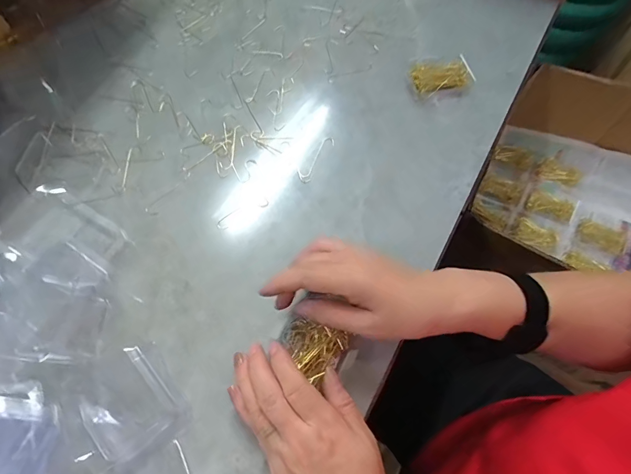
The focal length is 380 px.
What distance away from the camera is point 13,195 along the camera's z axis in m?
0.40

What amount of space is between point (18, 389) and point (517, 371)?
0.50 metres

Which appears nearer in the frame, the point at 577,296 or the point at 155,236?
the point at 577,296

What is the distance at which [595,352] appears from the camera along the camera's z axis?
0.993 ft

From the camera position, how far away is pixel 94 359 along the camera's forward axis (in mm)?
333

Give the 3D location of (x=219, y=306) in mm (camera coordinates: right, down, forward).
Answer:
(-90, 65, 355)

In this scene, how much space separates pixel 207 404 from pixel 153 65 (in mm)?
424

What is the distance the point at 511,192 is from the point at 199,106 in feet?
1.81

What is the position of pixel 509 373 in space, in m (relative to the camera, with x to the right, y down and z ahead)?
(0.232, 0.163, 0.455)

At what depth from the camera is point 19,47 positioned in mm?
515

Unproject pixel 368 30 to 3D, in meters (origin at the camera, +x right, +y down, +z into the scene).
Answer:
(0.074, -0.289, 0.531)

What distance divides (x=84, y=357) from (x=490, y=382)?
1.473ft

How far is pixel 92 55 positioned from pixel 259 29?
22.7 cm

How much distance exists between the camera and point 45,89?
0.48m

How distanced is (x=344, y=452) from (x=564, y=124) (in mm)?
800

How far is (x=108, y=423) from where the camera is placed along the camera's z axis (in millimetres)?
311

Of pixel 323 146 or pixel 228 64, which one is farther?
pixel 228 64

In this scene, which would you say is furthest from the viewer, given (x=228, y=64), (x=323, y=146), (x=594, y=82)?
(x=594, y=82)

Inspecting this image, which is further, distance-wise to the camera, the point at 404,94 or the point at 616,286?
the point at 404,94

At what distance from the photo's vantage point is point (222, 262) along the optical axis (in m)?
0.37

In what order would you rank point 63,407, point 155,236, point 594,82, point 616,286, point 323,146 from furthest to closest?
point 594,82 → point 323,146 → point 155,236 → point 63,407 → point 616,286

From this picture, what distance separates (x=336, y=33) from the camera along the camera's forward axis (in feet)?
1.74

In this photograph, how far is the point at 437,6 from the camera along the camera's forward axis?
0.55m
